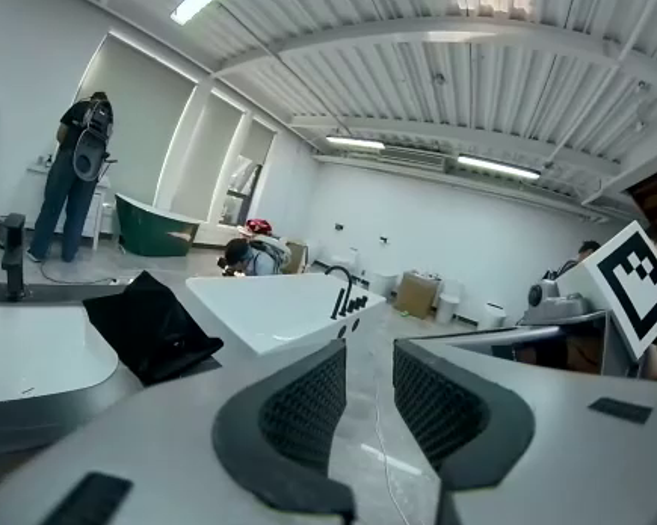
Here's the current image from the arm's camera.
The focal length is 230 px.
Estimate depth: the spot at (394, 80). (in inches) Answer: 82.4 in
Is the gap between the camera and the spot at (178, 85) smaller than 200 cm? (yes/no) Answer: no
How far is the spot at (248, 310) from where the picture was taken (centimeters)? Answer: 120.6 cm
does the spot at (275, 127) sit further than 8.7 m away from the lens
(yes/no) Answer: no
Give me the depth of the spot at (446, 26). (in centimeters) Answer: 101.6 cm
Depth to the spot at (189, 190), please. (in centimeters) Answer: 358.3 cm
